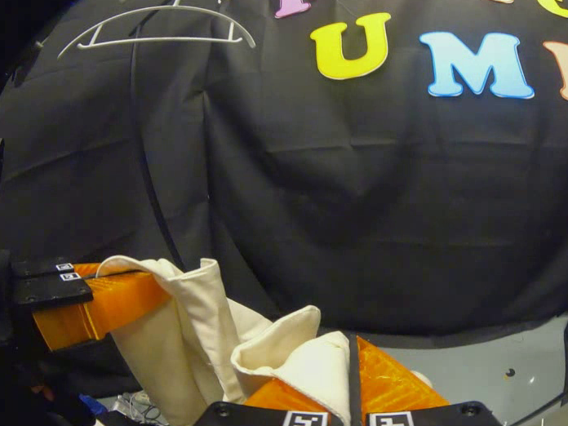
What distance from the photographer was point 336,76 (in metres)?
0.708

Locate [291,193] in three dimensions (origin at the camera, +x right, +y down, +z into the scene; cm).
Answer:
(2.5, -7.3, 87.8)

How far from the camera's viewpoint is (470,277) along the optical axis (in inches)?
26.19

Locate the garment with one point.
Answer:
(303, 357)

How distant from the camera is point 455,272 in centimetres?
68.7

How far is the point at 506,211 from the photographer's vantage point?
0.564m

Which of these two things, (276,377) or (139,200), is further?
(139,200)

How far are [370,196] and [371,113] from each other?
11.34 inches

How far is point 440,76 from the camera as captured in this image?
0.559 m

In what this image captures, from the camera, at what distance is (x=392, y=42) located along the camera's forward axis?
592 mm

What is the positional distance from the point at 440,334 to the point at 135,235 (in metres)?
1.208

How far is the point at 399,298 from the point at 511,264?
0.418m

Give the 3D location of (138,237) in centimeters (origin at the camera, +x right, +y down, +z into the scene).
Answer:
(-53.6, 8.5, 84.3)

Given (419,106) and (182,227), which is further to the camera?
(182,227)

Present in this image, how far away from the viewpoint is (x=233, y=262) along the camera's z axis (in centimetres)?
105.8

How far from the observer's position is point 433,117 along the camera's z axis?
1.987 ft

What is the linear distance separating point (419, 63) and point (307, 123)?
411 millimetres

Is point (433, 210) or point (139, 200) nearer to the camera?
point (433, 210)
